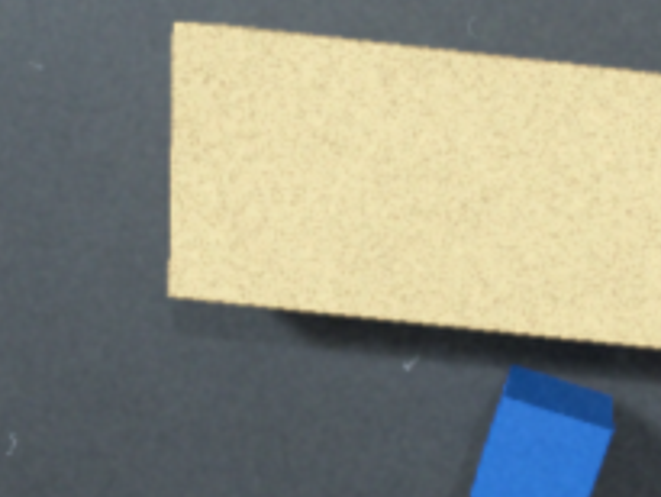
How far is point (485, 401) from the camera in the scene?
0.391m

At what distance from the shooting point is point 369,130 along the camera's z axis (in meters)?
0.339

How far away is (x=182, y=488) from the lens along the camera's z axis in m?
0.425

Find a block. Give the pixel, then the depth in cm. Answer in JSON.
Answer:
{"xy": [543, 450], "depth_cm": 35.0}

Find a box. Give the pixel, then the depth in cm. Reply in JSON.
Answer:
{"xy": [478, 188], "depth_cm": 33.4}

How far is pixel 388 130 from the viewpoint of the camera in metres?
0.338

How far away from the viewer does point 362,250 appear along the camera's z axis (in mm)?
347

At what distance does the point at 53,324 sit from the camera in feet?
1.389

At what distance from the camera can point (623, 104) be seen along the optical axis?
0.319 metres
